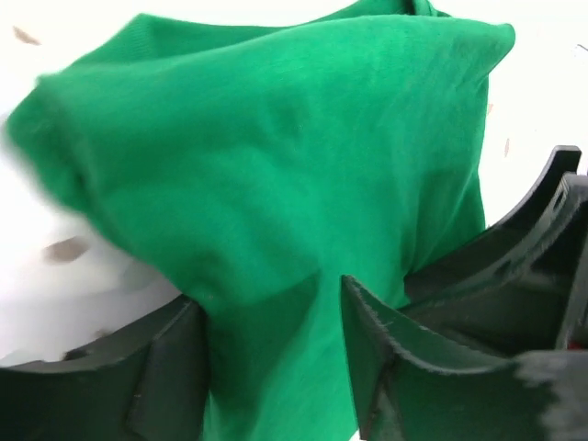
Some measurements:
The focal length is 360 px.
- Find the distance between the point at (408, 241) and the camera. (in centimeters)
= 20.3
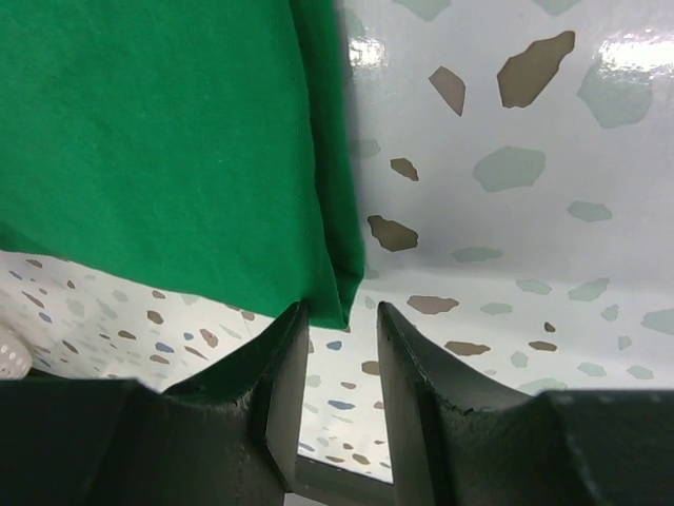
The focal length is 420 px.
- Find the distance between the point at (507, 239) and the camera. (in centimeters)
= 13.6
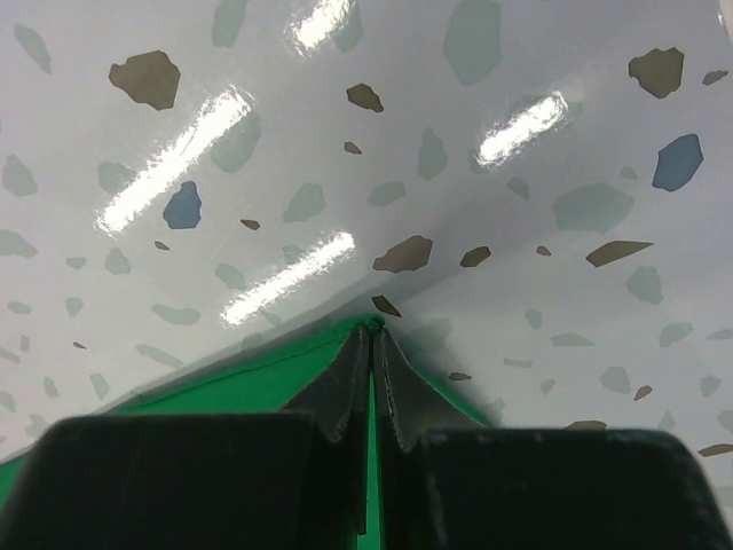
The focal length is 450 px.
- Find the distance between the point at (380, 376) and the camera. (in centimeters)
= 10.2
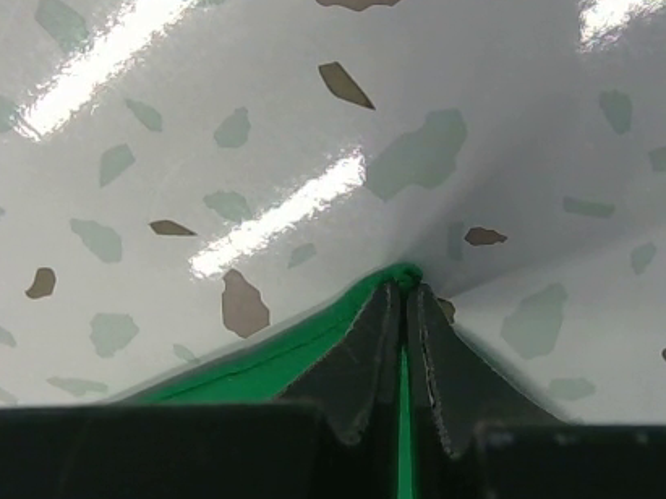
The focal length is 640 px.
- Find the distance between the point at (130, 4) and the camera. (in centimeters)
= 12.2
